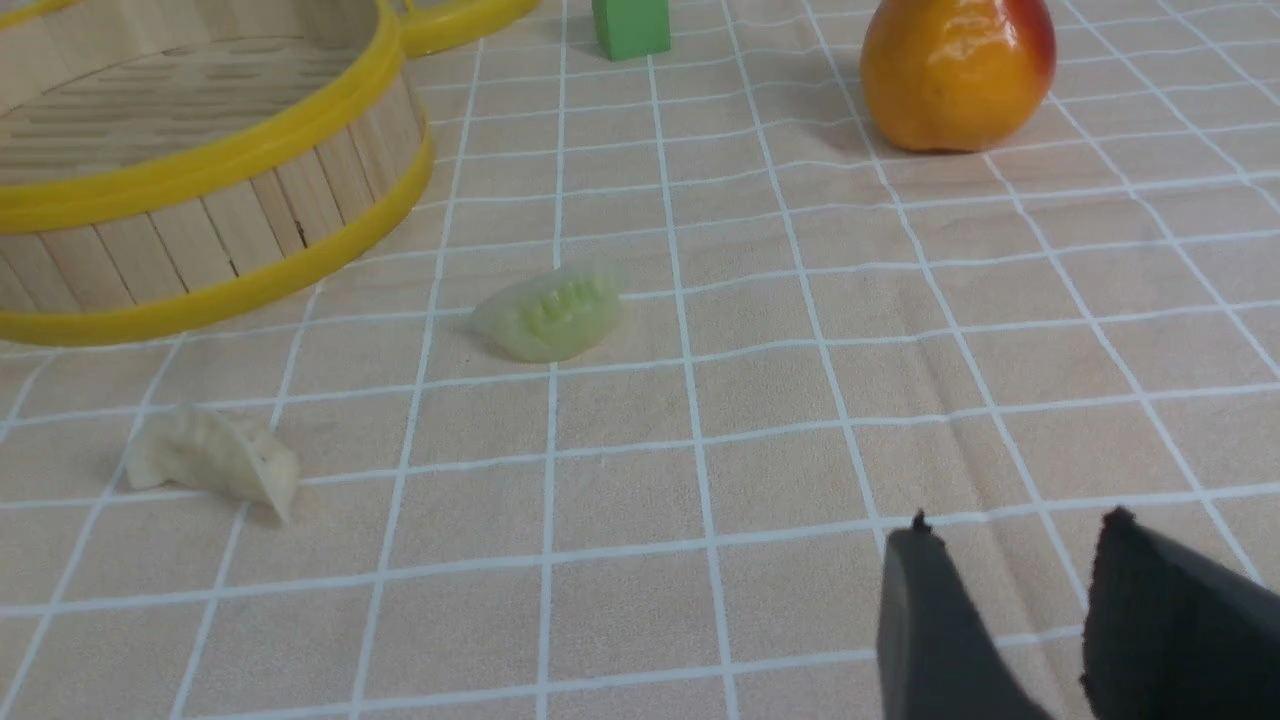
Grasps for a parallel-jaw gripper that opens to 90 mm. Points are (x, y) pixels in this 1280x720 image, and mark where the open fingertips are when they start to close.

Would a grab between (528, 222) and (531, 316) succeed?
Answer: No

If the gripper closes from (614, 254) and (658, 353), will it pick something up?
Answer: No

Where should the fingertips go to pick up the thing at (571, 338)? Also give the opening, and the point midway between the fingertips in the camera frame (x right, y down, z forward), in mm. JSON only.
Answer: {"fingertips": [[541, 260], [581, 377]], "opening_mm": 75, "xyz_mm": [-38, -24, 345]}

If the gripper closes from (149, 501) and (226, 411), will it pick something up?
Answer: Yes

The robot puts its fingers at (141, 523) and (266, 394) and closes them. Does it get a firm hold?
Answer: Yes

